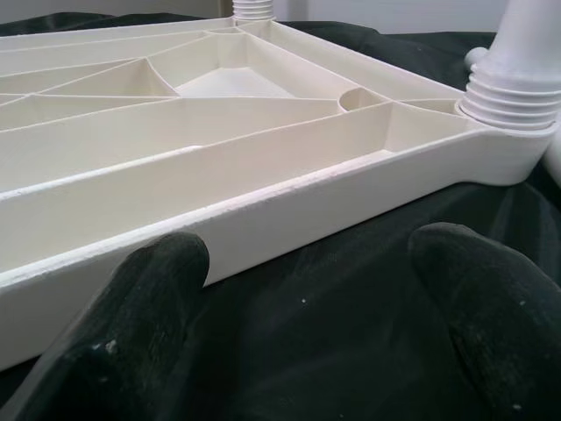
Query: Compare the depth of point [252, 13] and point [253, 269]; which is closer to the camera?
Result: Point [253, 269]
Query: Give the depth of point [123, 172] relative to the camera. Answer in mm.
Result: Around 129 millimetres
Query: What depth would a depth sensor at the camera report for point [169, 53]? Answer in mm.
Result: Around 284 millimetres
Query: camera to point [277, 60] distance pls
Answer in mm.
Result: Around 279 millimetres
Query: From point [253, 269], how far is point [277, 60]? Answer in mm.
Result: Around 196 millimetres
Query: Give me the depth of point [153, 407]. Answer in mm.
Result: Around 66 millimetres
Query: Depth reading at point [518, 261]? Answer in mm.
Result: Around 69 millimetres
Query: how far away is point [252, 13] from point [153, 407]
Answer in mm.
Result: Around 380 millimetres
